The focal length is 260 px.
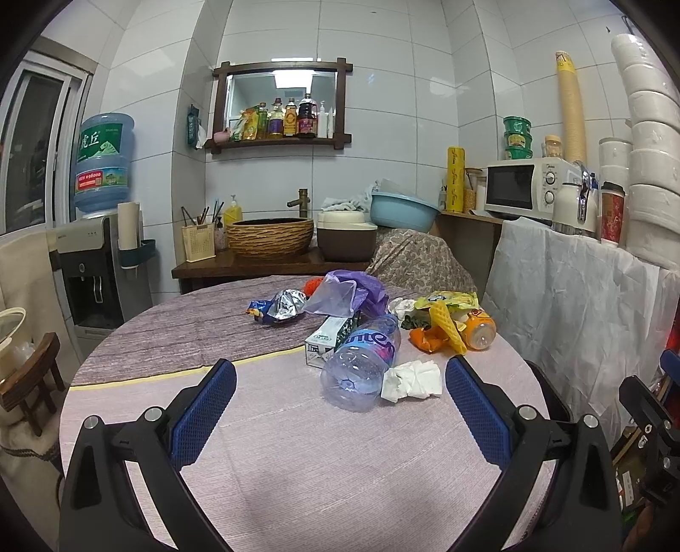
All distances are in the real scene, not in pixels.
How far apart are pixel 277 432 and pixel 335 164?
1318 millimetres

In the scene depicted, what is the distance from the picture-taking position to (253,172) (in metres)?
1.232

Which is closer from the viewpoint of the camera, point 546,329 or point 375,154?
point 546,329

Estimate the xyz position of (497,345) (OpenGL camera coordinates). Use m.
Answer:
(0.285, -0.113, -0.410)

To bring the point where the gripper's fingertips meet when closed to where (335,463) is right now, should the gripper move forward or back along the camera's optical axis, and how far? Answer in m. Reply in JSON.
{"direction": "forward", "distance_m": 0.076}

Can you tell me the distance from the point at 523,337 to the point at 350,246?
0.698 m

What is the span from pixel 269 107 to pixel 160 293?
3.518 ft

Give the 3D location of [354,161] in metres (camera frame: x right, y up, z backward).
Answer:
(0.067, 0.663, -1.299)

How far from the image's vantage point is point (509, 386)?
0.982ft

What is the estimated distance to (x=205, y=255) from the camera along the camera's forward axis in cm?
103.6

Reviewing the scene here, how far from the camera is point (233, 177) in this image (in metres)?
1.221

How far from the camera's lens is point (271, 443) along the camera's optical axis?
0.224 m

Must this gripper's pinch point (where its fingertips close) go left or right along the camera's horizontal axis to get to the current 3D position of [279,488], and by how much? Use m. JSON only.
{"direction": "left", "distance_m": 0.055}

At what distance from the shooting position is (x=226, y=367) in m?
0.100

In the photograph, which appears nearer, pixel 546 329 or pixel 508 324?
pixel 546 329

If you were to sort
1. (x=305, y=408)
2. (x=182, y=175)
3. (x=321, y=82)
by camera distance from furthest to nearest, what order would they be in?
1. (x=321, y=82)
2. (x=182, y=175)
3. (x=305, y=408)

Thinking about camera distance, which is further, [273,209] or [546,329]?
[273,209]

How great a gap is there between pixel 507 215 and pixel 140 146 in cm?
162.2

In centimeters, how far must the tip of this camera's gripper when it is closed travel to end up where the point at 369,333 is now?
20.0

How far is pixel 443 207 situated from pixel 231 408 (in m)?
1.417

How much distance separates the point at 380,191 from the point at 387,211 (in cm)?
9.6

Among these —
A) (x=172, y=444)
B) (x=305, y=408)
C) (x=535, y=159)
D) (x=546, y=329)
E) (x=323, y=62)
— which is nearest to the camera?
(x=172, y=444)

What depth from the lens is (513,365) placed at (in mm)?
345

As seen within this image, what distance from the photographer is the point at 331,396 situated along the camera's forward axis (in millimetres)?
300

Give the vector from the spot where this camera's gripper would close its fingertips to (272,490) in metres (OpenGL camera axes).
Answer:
(-0.061, -0.147, -0.040)

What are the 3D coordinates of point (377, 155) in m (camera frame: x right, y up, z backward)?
(0.195, 0.709, -1.305)

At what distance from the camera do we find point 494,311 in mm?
865
